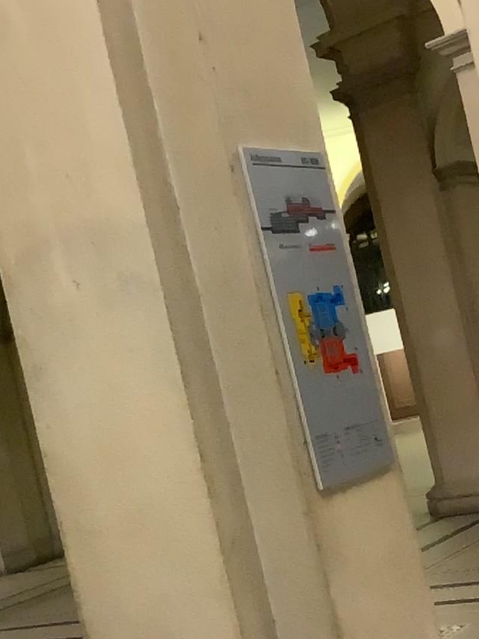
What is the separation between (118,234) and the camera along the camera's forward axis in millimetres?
3026

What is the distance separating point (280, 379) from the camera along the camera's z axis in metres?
3.03

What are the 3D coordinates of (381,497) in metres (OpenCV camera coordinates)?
(0.38, 0.47, 3.17)

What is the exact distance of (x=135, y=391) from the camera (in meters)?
3.02

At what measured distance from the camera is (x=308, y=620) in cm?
295

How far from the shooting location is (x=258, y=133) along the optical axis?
3.20 metres

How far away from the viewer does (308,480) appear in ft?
9.96

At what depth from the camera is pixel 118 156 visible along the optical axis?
302 cm

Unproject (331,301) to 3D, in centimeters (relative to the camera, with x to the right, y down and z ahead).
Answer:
(25, -5, 324)

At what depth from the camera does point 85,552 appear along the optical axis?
3.17 meters

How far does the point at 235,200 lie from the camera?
10.1ft

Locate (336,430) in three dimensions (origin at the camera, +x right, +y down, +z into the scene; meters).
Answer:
(0.26, 0.29, 3.15)
